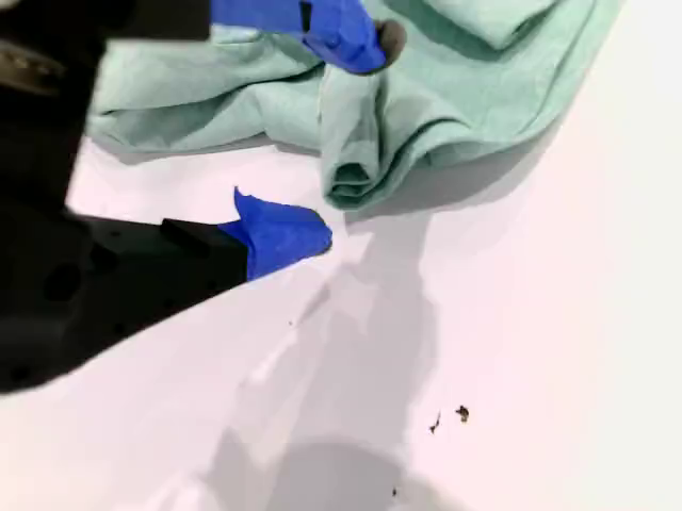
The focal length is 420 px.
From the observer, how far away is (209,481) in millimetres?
130

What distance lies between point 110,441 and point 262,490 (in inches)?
2.60

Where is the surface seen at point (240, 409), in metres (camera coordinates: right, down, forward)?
(-0.033, 0.048, 0.135)

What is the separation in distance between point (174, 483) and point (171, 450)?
10 millimetres

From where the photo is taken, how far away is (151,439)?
0.472 feet

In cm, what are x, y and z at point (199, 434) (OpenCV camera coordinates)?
(-4.8, 5.7, 13.7)

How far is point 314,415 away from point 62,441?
0.345ft

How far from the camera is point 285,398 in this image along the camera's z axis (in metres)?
0.130

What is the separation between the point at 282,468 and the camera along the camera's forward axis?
0.402 feet

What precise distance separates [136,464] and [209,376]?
3.9cm

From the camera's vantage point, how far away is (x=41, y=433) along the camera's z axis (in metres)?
0.162

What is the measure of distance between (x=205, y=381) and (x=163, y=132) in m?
0.103

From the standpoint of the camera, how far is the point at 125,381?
156 mm

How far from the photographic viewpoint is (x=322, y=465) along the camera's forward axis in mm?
118

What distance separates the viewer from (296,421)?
126mm

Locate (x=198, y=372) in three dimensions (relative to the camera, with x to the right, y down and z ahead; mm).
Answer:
(-51, 39, 146)

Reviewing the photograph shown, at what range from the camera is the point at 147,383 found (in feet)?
0.501
